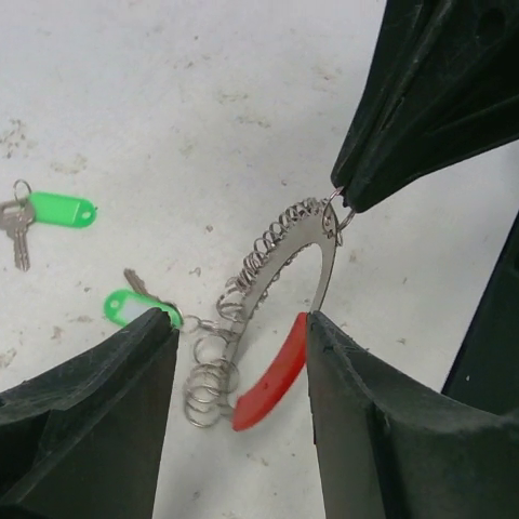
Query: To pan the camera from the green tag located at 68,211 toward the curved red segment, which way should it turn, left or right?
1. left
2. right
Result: 2
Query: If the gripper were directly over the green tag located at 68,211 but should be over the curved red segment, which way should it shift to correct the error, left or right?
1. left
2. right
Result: 2
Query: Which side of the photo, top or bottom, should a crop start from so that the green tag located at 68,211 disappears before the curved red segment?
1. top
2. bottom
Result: 1
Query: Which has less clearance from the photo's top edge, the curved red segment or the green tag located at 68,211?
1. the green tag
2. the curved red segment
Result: 1
